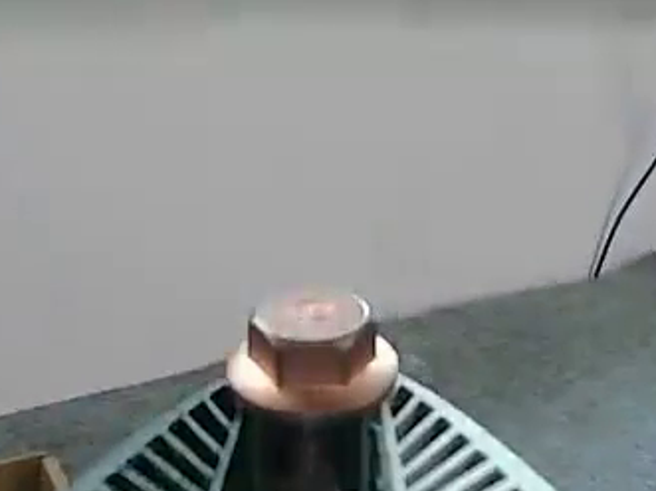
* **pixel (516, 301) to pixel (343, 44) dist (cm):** 26.7
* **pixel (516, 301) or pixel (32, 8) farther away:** pixel (516, 301)
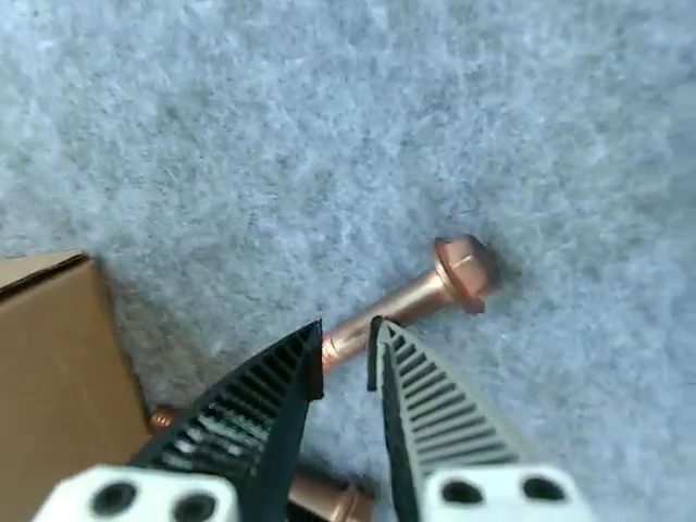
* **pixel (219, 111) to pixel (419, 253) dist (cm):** 6.0
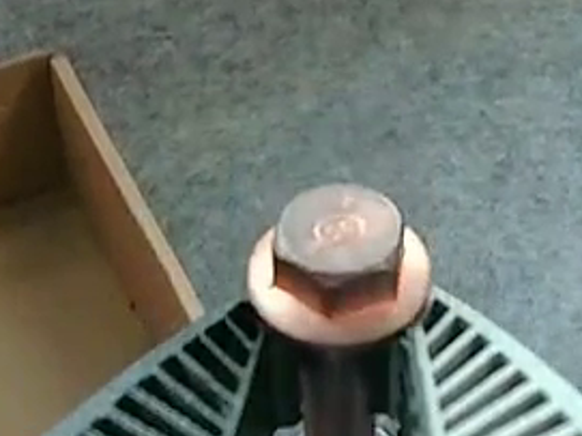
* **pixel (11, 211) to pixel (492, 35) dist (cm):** 22.7
